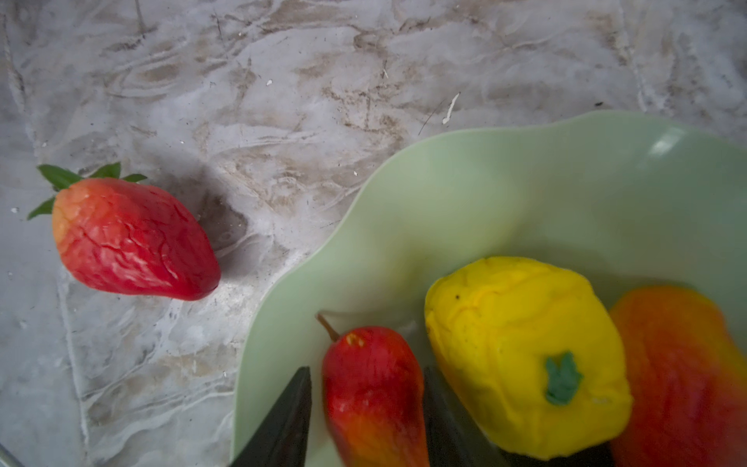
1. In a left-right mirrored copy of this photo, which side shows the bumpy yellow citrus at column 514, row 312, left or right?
Left.
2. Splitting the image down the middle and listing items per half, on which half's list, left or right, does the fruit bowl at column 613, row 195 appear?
Right.
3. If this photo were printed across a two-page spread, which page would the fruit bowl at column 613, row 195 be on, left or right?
Right.
